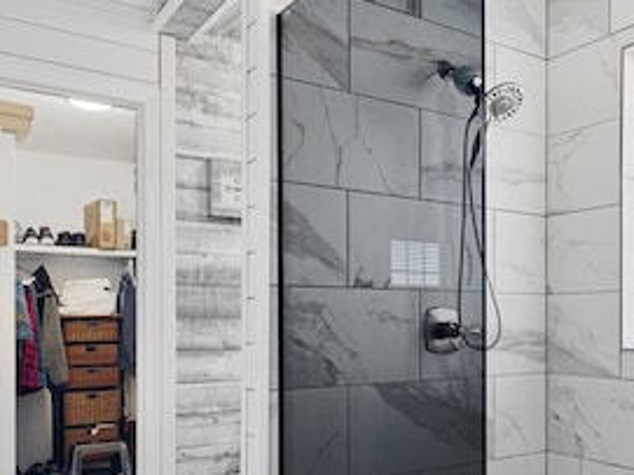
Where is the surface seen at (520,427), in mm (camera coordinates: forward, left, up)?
(2637, -816, -756)

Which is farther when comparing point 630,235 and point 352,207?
point 630,235

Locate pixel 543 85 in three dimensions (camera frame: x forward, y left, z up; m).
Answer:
(2.86, -0.94, 0.62)

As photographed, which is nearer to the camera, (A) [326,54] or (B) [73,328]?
(A) [326,54]

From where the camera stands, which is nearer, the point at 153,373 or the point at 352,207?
the point at 352,207

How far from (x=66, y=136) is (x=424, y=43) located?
4.14m

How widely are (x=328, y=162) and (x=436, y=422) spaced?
0.80m

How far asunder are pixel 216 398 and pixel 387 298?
1.74 metres

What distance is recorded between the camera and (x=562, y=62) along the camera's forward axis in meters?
2.80

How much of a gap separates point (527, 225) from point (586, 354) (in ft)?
1.86

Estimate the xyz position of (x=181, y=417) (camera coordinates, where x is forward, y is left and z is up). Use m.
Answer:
(3.14, 0.59, -0.81)

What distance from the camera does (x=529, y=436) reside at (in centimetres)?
265

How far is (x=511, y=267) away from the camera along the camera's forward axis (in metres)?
2.69

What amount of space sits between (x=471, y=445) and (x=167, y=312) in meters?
1.96

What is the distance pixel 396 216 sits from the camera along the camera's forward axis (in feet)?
5.71

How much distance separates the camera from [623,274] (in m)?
2.43

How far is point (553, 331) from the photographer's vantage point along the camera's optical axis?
8.90ft

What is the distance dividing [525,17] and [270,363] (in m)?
1.75

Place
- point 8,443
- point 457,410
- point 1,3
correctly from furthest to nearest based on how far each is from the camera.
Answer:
point 8,443 → point 1,3 → point 457,410

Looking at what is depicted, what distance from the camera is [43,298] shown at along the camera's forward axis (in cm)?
525

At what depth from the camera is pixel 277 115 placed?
2.24 m

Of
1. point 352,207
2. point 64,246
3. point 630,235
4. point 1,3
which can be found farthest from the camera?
point 64,246

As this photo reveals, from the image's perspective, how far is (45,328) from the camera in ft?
17.1
